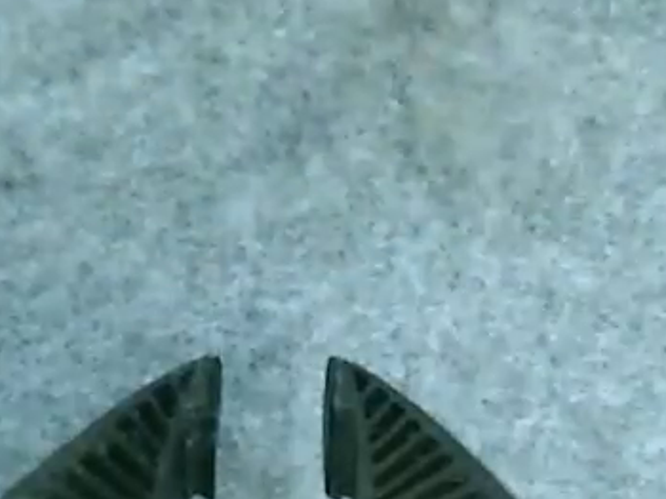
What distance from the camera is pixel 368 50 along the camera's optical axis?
13.5 cm

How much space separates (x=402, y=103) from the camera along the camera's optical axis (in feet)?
0.45

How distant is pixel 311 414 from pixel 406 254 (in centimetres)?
2.9

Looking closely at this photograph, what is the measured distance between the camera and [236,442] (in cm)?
13.0

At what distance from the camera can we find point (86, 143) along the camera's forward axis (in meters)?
0.13

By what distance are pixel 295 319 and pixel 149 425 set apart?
0.03 metres

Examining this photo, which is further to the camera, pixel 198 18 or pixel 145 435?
pixel 198 18

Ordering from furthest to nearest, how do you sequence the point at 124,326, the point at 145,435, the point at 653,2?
the point at 653,2 → the point at 124,326 → the point at 145,435

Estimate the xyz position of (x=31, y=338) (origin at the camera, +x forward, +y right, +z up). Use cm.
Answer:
(12.4, -4.4, -1.3)

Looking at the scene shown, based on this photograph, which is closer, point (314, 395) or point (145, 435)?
point (145, 435)

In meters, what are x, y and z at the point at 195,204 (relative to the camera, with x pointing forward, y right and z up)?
(0.129, -0.021, 0.007)

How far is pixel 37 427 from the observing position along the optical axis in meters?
0.12

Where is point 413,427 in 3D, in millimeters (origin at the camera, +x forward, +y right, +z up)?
(110, 10, -23)

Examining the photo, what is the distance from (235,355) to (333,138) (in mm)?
37

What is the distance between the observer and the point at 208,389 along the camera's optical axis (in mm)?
113

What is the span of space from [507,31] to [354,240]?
0.04 m

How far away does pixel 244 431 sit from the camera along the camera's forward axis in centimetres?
13.0

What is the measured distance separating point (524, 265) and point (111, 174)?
0.07 m

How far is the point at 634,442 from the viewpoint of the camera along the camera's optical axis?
0.14 meters

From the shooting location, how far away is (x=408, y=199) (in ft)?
0.45

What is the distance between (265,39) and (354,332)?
48 mm

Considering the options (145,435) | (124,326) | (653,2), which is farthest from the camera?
(653,2)

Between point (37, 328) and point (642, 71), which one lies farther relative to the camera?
point (642, 71)
